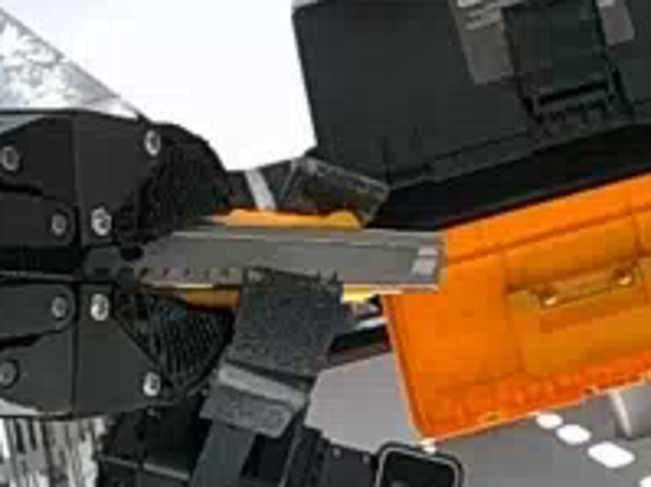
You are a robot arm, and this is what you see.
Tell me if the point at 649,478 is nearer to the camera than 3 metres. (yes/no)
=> no
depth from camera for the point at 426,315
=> Maybe 0.651 metres.
